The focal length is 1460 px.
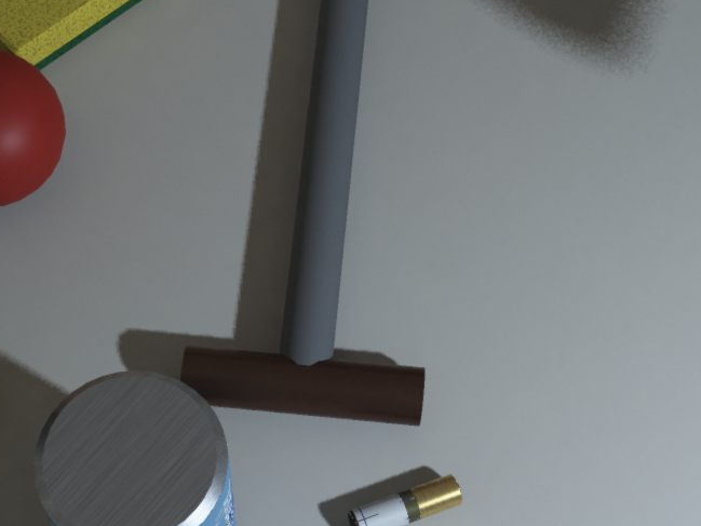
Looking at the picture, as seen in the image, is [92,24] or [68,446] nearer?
[68,446]

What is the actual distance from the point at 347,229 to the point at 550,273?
0.102 m

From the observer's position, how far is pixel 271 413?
26.74 inches

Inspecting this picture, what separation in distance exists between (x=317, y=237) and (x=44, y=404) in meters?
0.149

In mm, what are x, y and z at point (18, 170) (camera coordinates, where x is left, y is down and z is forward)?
(155, -43, 679)

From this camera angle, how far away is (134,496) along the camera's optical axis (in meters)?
0.545

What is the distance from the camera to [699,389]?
2.272ft

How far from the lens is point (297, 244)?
0.696 m

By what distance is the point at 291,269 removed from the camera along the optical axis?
0.692m

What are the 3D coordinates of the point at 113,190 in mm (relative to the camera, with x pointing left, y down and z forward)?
(118, -36, 730)

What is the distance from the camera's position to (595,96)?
765 millimetres

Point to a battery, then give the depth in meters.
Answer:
[405,507], 0.647 meters

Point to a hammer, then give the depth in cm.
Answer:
(317,267), 68.6 cm

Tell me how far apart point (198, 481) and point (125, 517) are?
3.0cm

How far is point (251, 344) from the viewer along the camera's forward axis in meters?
0.695

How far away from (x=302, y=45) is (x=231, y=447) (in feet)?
0.743

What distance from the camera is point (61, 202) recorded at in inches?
28.56
